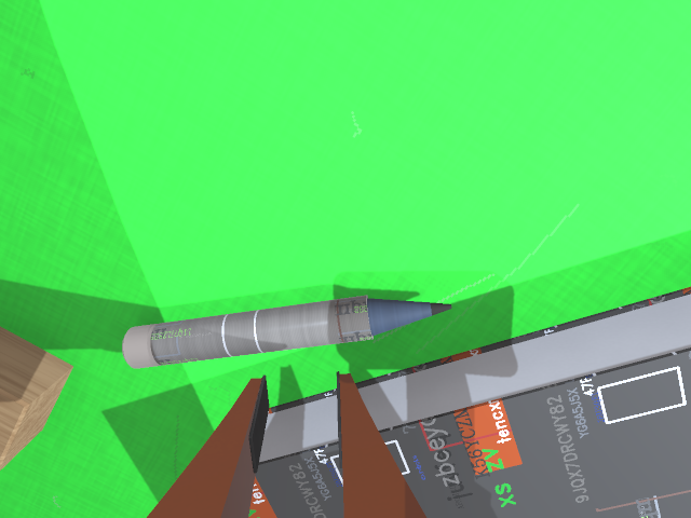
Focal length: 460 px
The depth at the surface at <84, 45> is 11.1 centimetres.
Between the surface at <177, 371> and the surface at <157, 56>, the one that lies farther from the camera is the surface at <177, 371>.
The picture puts the marker at <270, 329> at a depth of 12.0 centimetres.
The distance between the lens and the surface at <447, 323> is 12.8 centimetres.
The estimated distance from the marker at <270, 329> to the surface at <157, 56> is 7.3 centimetres.
The distance from the camera to the surface at <487, 358> comes out to 12.6 centimetres.
The surface at <455, 109> lies at roughly 11.0 centimetres from the camera.
